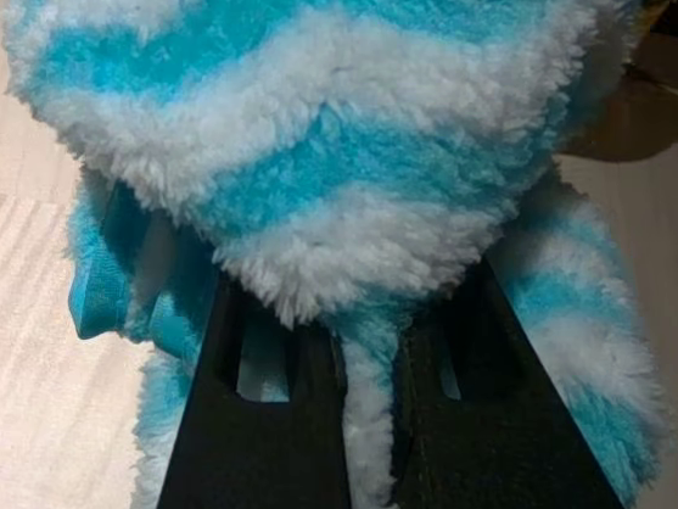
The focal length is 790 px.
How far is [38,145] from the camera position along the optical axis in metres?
0.399

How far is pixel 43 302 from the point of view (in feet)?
1.189

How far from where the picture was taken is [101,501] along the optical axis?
329 mm

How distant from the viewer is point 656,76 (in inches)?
18.10

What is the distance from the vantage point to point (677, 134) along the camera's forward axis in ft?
1.454

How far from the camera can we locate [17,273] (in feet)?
1.206

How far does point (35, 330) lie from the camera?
0.356 meters

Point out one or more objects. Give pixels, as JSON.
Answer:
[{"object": "cloth", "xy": [341, 21]}]

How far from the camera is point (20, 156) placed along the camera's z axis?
15.54 inches
